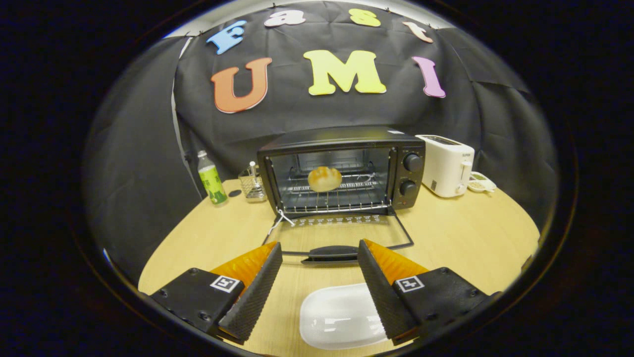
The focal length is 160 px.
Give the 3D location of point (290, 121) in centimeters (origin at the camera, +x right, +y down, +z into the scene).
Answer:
(-12.7, -28.0, 60.6)

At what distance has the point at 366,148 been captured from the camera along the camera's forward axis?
278 mm

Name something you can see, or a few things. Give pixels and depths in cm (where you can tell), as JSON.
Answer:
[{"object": "toaster oven", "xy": [342, 168]}, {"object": "white plate", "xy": [339, 317]}, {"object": "round bun", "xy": [324, 178], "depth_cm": 34.5}, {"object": "wire rack", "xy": [337, 196]}, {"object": "wooden table", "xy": [446, 233], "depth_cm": 25.1}]

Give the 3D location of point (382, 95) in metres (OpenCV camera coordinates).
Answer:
(0.273, -0.436, 0.573)

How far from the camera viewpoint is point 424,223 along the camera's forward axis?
0.986 ft

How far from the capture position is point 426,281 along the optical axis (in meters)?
0.054

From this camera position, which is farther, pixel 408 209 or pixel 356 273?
pixel 408 209

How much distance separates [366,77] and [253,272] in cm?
80.1

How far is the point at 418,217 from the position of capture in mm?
324

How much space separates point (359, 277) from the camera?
0.207 m

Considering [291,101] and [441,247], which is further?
[291,101]

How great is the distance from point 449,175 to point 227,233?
0.598 metres

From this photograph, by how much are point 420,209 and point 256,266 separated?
1.306 feet

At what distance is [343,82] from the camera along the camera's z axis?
1.815 feet

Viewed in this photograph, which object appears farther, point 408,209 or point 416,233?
point 408,209

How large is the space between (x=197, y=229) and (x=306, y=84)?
0.725 meters

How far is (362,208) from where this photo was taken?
325 mm

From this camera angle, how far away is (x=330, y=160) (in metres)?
0.518
